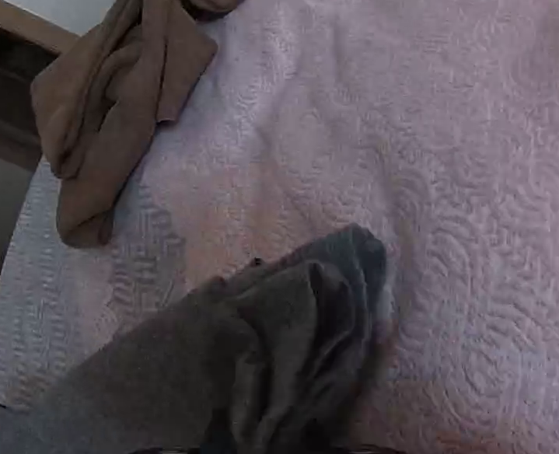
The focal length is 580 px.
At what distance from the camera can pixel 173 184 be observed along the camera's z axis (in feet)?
0.968

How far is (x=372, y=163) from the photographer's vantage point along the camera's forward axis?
0.554 ft

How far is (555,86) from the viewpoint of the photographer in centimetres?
13.0

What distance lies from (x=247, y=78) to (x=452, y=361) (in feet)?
0.667

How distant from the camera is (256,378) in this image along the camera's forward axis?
13.0 centimetres

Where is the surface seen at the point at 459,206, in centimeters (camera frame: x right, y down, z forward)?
(4.4, -0.6, 13.7)

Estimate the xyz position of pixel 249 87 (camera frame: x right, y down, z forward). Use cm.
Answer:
(-1.4, -6.9, 28.1)

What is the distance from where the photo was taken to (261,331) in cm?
13.8

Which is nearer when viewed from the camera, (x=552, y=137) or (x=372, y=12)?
(x=552, y=137)

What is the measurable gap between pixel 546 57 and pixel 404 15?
72 millimetres

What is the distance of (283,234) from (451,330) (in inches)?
3.14

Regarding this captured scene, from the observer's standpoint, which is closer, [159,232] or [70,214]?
[159,232]

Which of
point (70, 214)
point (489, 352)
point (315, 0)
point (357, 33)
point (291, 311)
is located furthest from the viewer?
point (70, 214)

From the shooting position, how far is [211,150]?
0.913 ft

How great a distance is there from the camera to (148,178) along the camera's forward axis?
327 mm

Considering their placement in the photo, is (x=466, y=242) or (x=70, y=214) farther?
(x=70, y=214)

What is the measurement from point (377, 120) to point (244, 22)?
17.8cm

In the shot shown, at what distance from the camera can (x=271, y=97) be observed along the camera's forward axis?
10.07 inches

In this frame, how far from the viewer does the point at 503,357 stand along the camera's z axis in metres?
0.112

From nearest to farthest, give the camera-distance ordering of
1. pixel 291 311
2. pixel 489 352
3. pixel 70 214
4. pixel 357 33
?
pixel 489 352
pixel 291 311
pixel 357 33
pixel 70 214

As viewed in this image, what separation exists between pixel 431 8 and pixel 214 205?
121 mm

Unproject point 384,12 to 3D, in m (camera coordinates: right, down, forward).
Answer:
(0.040, -0.082, 0.208)
